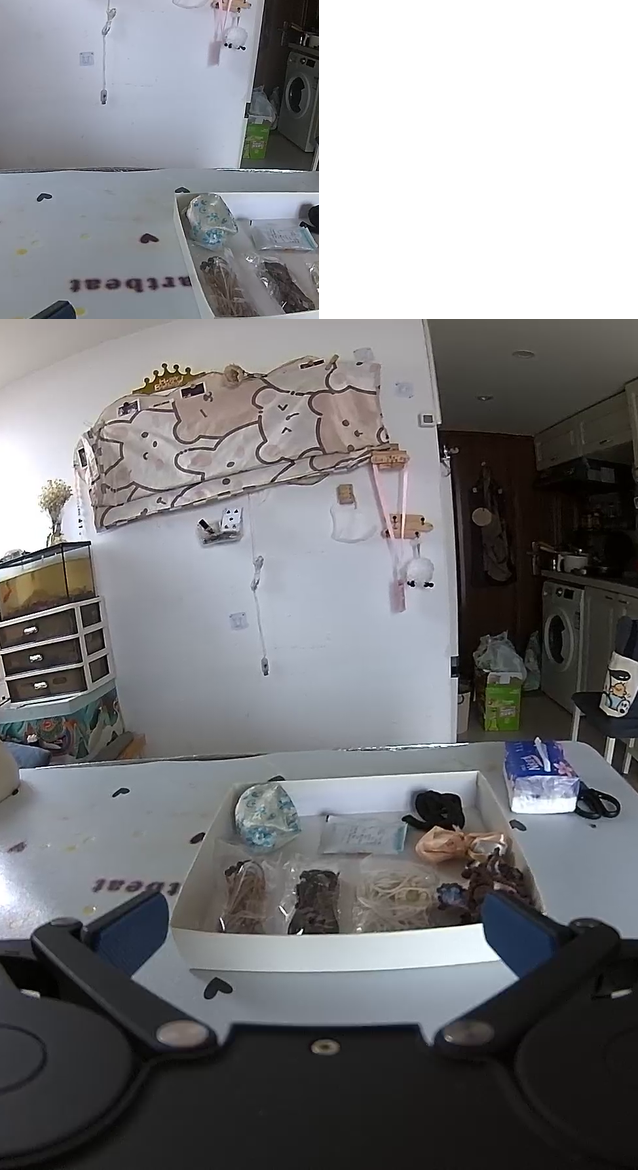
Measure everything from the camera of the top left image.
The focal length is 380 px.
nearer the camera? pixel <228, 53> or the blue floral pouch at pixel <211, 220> The blue floral pouch at pixel <211, 220>.
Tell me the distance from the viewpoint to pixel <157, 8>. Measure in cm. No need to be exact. 141 centimeters.
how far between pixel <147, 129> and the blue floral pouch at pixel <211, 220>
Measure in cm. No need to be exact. 110 centimeters.
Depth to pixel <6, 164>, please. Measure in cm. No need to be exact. 158 centimeters.
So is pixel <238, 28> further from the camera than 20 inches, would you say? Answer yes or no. Yes.
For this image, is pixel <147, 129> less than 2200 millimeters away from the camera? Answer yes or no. Yes.
